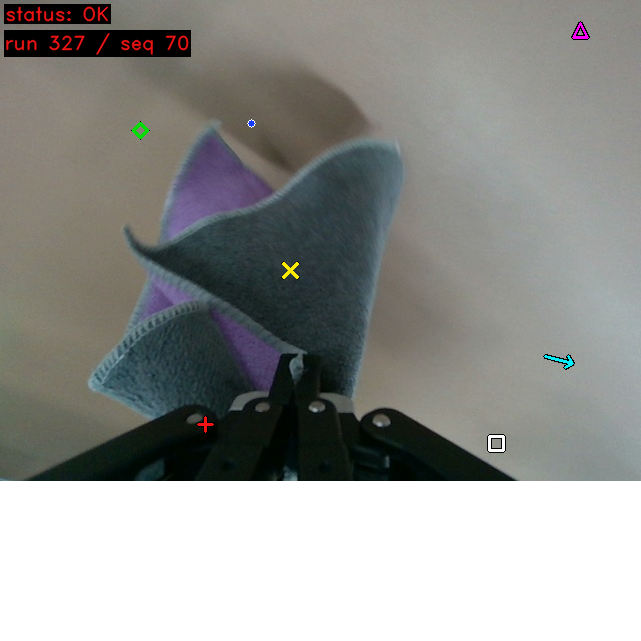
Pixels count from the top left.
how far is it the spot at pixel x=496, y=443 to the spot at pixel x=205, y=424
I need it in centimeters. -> 70.5 cm
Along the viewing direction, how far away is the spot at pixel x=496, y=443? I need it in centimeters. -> 66.1 cm
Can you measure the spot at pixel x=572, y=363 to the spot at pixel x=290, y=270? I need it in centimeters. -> 53.3 cm
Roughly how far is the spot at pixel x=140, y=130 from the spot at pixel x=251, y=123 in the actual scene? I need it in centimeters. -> 9.4 cm
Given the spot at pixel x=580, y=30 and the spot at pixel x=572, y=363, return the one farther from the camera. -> The spot at pixel x=572, y=363
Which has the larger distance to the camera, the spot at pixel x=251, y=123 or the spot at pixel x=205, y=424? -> The spot at pixel x=251, y=123
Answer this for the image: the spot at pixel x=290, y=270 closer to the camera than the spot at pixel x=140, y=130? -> Yes
